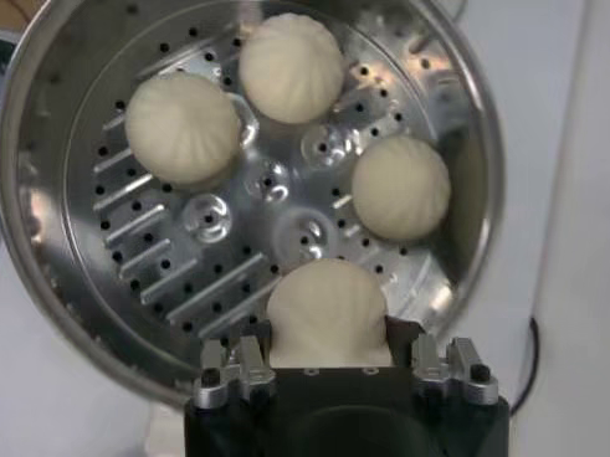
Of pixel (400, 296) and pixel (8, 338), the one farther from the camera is pixel (8, 338).
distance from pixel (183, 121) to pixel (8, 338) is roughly 0.323 m
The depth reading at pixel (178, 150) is 0.261 m.
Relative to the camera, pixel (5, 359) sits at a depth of 0.407 m.
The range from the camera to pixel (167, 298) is 0.290 m.
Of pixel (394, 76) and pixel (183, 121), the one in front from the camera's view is pixel (183, 121).
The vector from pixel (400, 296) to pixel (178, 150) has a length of 0.188 m.
